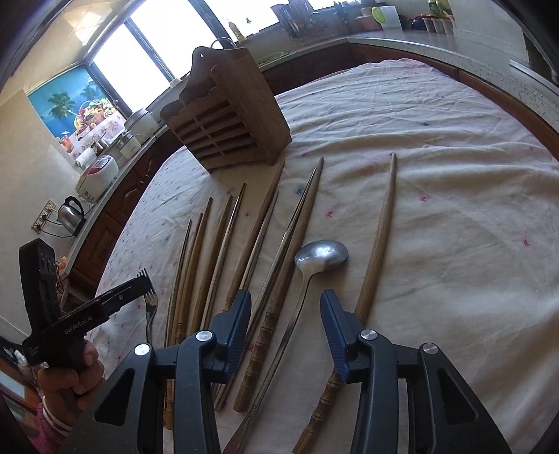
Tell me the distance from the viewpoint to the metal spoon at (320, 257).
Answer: 13.7 cm
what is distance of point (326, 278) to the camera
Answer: 13.4 cm
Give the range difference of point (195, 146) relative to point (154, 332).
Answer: 10.3 cm
